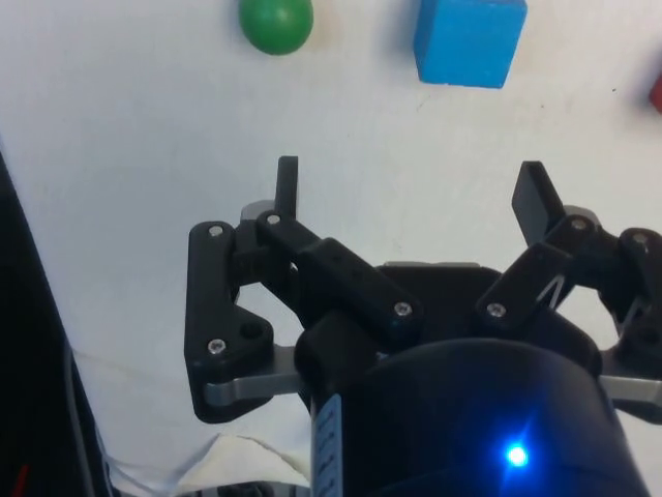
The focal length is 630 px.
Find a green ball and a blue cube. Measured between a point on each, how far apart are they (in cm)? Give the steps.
Green ball: at (277, 22), depth: about 35.5 cm
Blue cube: at (469, 40), depth: about 34.8 cm
Difference in the image plane: about 10.7 cm
Depth difference = 35.5 - 34.8 = 0.7 cm
Straight-line distance = sqrt(difference in the image plane^2 + depth difference^2) = sqrt(10.7^2 + 0.7^2) = 10.7 cm
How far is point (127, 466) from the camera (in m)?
0.76
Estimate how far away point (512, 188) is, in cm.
48.1
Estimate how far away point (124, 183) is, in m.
0.48
